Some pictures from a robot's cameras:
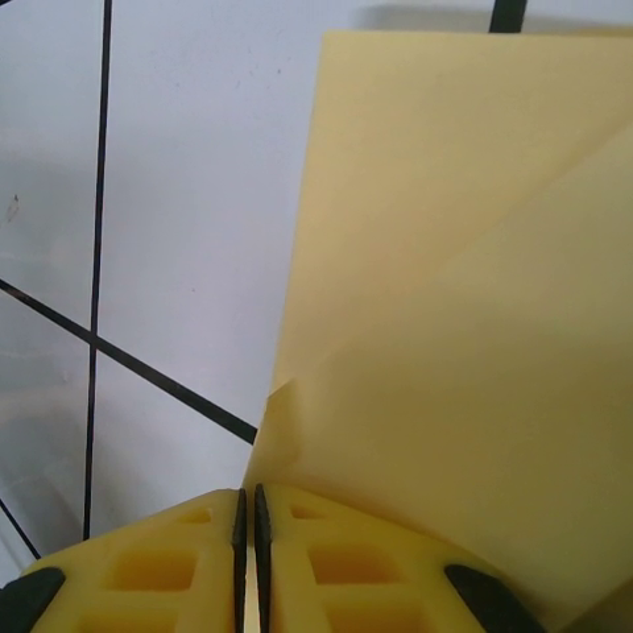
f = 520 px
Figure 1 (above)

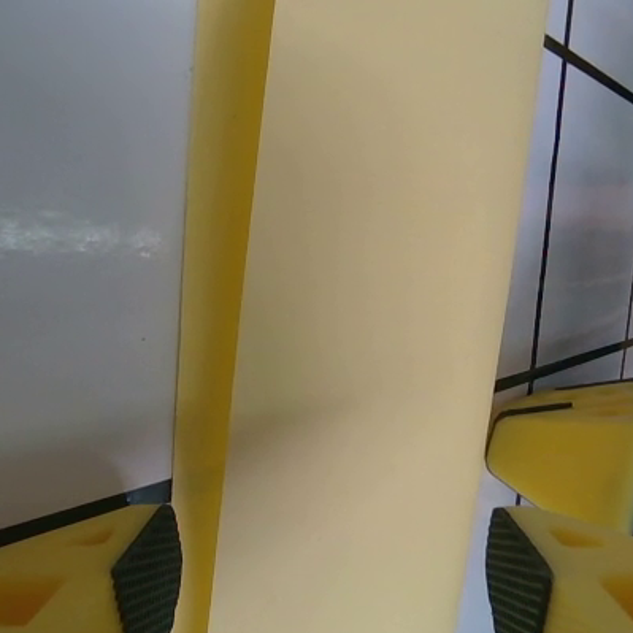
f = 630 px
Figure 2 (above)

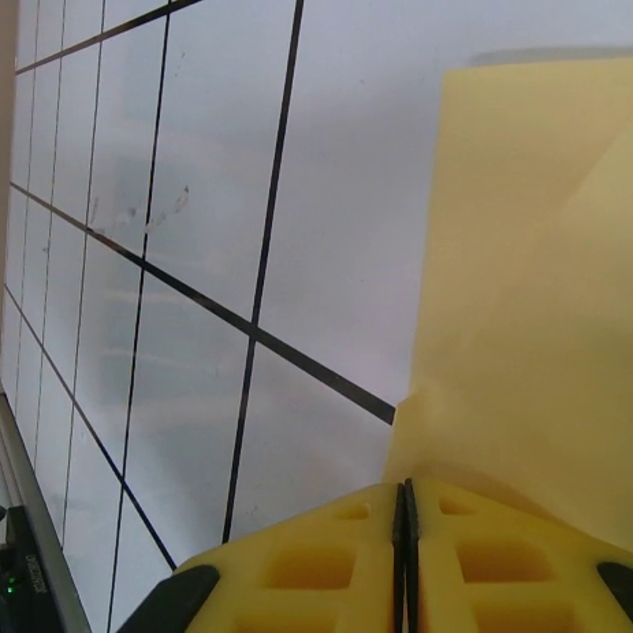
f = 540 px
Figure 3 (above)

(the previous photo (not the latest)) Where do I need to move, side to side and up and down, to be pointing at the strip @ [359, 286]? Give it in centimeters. 0.5 right, 2.5 up
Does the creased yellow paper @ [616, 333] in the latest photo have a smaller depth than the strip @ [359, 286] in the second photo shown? yes
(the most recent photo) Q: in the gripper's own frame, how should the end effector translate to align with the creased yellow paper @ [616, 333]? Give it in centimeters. 2.6 right, 3.9 up
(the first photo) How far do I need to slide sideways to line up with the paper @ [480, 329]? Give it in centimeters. 2.8 right
